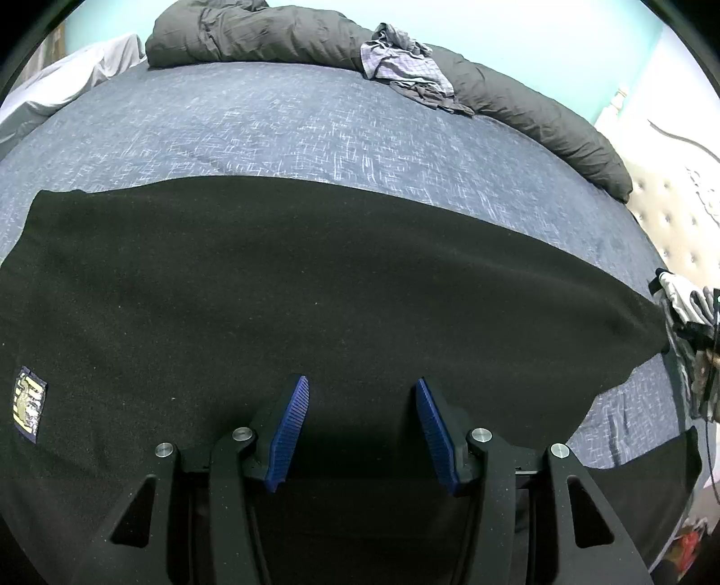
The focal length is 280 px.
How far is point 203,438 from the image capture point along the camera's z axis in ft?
0.307

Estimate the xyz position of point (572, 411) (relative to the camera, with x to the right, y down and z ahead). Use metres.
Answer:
(0.153, 0.076, 0.144)

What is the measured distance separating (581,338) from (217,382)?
262mm

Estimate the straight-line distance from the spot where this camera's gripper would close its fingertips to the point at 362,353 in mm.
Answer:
12

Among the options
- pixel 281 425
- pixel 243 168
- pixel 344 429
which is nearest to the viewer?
pixel 281 425

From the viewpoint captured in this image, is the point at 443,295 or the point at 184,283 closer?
the point at 184,283

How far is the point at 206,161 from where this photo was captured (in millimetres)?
194

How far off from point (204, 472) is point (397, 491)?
0.267 feet

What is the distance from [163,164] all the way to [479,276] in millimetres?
284

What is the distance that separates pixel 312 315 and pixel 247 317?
0.105 feet

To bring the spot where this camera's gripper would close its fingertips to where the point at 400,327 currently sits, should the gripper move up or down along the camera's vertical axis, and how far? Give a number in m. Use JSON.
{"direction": "up", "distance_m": 0.024}

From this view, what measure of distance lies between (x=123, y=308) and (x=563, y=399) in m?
0.278

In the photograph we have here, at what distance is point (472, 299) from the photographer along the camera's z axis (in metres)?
0.166

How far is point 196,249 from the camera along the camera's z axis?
134mm

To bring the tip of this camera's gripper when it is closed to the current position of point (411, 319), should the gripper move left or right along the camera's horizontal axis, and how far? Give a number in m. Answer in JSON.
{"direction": "right", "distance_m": 0.028}

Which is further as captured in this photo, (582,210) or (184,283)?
(582,210)

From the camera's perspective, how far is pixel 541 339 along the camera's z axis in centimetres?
16.7

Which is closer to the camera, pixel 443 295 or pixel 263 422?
pixel 263 422

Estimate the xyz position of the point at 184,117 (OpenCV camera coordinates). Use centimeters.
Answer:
(-22.3, -24.1, 23.8)

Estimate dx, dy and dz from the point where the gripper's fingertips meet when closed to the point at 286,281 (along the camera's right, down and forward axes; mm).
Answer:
(-37, -47, 10)

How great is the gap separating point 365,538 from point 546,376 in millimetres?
148

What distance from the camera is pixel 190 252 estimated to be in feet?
0.431

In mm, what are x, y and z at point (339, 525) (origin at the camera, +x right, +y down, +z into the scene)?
(-8, 91, 88)

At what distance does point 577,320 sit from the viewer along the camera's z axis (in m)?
0.188

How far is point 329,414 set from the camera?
11.3cm

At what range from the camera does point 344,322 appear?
137 millimetres

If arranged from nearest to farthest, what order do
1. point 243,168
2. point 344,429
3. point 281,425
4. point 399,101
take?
point 281,425
point 344,429
point 243,168
point 399,101
